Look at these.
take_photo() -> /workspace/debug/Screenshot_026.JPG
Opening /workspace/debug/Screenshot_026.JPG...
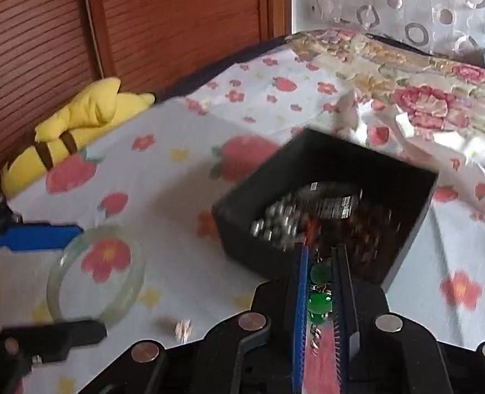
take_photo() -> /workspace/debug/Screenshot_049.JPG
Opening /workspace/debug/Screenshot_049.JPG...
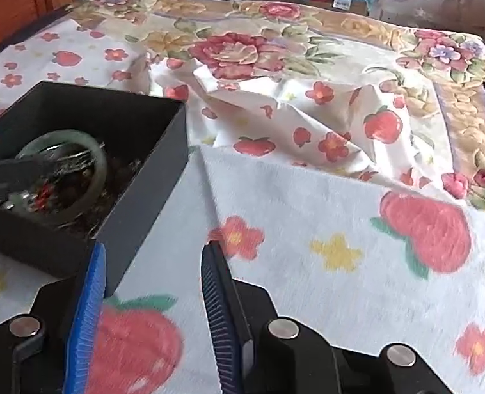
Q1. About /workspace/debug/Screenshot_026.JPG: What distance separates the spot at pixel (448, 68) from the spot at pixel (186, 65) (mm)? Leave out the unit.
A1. 953

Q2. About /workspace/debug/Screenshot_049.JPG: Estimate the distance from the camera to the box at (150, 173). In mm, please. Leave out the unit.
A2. 220

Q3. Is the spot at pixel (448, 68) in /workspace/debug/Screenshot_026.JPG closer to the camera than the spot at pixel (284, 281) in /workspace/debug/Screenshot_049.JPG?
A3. no

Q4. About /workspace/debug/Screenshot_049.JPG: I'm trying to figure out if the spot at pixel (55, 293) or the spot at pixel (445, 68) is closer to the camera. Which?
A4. spot at pixel (55, 293)

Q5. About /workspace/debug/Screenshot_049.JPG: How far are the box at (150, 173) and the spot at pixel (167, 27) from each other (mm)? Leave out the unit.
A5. 1056

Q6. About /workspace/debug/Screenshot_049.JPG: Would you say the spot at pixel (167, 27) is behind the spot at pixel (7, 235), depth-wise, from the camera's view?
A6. yes

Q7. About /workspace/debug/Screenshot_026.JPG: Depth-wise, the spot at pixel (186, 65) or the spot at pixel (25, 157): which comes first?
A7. spot at pixel (25, 157)

